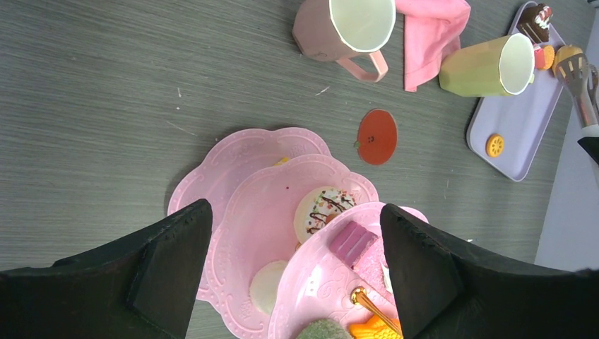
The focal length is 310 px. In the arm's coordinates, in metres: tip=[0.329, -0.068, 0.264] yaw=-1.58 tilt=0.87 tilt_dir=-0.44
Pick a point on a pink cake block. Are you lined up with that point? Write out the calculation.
Pink cake block: pixel (354, 239)
Going straight down, the gripper lands at: (207, 167)
Error right in the picture ≈ 0.054 m
Error up in the picture ≈ -0.032 m
Picture right, in the arm's axes = (cos(yaw), sin(yaw)) = (cos(-1.58), sin(-1.58)) = (-0.009, -1.000)
Picture up, in the arm's axes = (-sin(yaw), cos(yaw)) = (1.000, -0.009)
Move = error right × picture right + error up × picture up = 0.054 × (-0.009, -1.000) + (-0.032) × (1.000, -0.009) = (-0.032, -0.054) m
Goal = tip + move = (0.329, -0.068) + (-0.032, -0.054) = (0.297, -0.122) m
Length of the move = √((-0.032)² + (-0.054)²) = 0.063 m
Lined up (within 0.02 m)? 0.063 ≥ 0.02, so no
